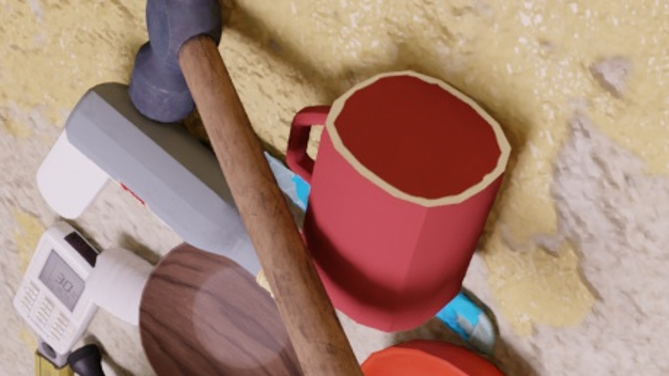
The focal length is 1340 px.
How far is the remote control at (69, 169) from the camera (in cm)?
89.3
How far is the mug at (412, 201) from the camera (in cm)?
66.7
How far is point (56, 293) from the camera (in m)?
1.002
